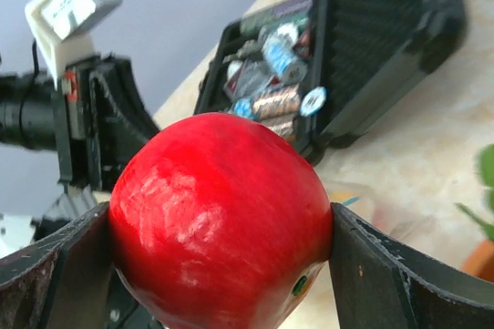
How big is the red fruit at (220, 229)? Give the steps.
True size ≈ 7.1 cm
Opposite edges: (137, 154), (300, 302)
Size in pixels = √((300 - 137)² + (302 - 154)²) = 220 px
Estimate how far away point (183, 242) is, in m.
0.109
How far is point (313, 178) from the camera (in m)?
0.131
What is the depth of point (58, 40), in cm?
25.4
